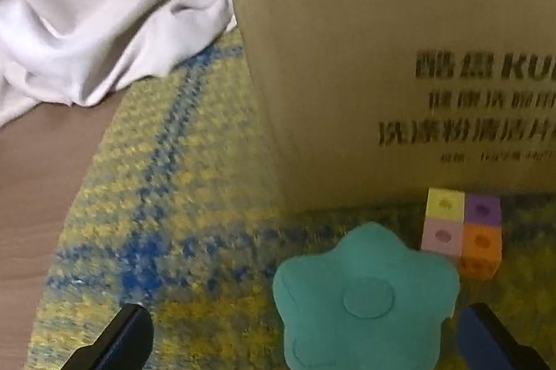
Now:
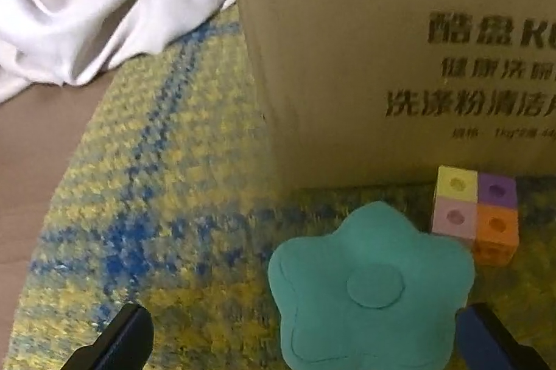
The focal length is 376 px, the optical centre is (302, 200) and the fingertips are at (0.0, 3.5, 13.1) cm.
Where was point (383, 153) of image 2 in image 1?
[378, 177]
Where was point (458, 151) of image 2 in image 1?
[447, 174]
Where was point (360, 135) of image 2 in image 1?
[356, 161]
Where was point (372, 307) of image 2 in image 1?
[366, 317]
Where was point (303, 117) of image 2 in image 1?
[304, 147]
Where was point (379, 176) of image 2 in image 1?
[375, 197]
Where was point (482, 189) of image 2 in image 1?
[468, 209]
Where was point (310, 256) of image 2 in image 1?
[310, 272]
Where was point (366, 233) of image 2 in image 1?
[361, 251]
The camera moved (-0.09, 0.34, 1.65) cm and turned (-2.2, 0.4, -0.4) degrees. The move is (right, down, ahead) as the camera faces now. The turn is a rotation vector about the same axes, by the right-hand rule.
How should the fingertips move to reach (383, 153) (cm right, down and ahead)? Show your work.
Same point in image 1: (378, 177)
Lens distortion: too large to triangulate
Estimated depth ≈ 16.8 cm
Right of the camera = (x - centre x) * depth / focal length = (383 - 302) * 16.8 / 376 = 3.6 cm
Down from the camera = (y - centre y) * depth / focal length = (153 - 200) * 16.8 / 376 = -2.1 cm
Offset = (right, down, depth) - fingertips = (3.6, -2.1, 16.8) - (0.0, 3.5, 13.1) = (3.6, -5.6, 3.7) cm
If I closed now, would that point be between the fingertips? no
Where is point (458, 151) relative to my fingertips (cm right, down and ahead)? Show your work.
Same point in image 1: (447, 174)
Lens distortion: too large to triangulate
Estimated depth ≈ 16.4 cm
Right of the camera ≈ 7.3 cm
Down from the camera ≈ -2.3 cm
Offset = (right, down, depth) - fingertips = (7.3, -2.3, 16.4) - (0.0, 3.5, 13.1) = (7.3, -5.8, 3.3) cm
If I closed now, would that point be between the fingertips? no
